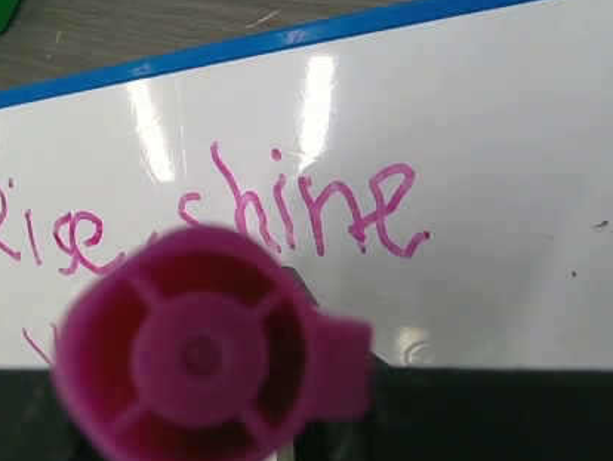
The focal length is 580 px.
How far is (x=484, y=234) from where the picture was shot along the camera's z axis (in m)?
0.16

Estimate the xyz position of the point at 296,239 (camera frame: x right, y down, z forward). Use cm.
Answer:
(-0.3, 0.3, 17.6)

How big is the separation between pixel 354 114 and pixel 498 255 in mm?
54

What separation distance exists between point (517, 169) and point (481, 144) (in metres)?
0.01

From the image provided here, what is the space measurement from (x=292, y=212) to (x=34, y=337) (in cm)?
13.0

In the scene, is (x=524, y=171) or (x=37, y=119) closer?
(x=524, y=171)

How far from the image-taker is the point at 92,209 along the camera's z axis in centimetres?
19.7

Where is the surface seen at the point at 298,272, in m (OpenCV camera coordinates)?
(-0.003, 0.013, 0.179)

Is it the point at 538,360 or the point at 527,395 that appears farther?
the point at 538,360

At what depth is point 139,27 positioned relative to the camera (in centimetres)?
40.6

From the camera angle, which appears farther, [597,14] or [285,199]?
[285,199]

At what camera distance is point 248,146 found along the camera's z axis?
17.0cm

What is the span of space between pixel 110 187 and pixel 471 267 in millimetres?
118

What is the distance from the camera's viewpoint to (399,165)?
158 mm

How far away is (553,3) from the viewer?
13.5cm

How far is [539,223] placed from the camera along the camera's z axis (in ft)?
0.50

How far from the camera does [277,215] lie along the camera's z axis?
6.89 inches

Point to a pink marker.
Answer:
[208, 356]
